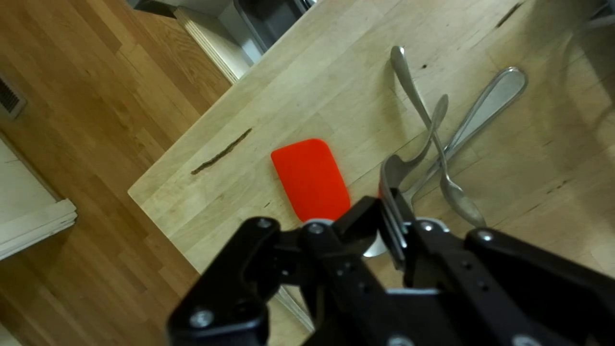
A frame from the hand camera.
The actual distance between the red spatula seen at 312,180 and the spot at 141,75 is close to 1311 millimeters.
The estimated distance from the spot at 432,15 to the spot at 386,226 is 194 millimeters.
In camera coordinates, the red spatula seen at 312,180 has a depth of 325 millimeters.
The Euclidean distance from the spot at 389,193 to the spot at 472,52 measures 179 millimeters.
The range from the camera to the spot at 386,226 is 156 millimeters.
